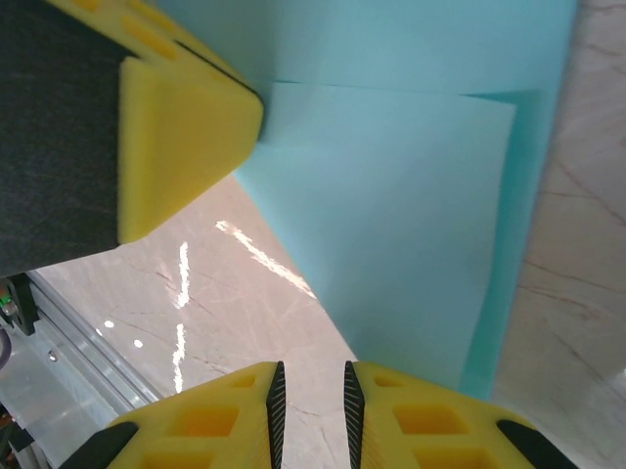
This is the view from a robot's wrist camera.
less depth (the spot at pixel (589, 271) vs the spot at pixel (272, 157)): spot at pixel (589, 271)
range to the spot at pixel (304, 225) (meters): 0.100
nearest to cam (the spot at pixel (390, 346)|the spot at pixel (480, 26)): spot at pixel (480, 26)
